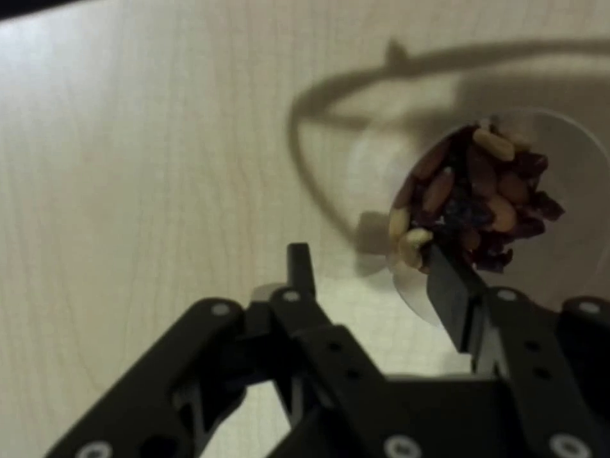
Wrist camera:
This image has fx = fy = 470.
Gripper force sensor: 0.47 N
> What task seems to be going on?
The gripper seems to be about to grasp the rim of a container.
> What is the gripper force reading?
The gripper force reading is 0.47 N.
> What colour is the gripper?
The gripper is black.
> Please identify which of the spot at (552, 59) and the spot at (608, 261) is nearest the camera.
The closer one is the spot at (552, 59).
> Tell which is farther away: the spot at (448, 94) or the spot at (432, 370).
My answer is the spot at (432, 370).
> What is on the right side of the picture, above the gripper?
It is a clear cup or bowl holding nuts and dried fruit.
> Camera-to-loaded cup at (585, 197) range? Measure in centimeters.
Around 25.1 cm.
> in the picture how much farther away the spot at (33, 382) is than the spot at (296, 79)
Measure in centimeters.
Around 3.8 cm deeper.
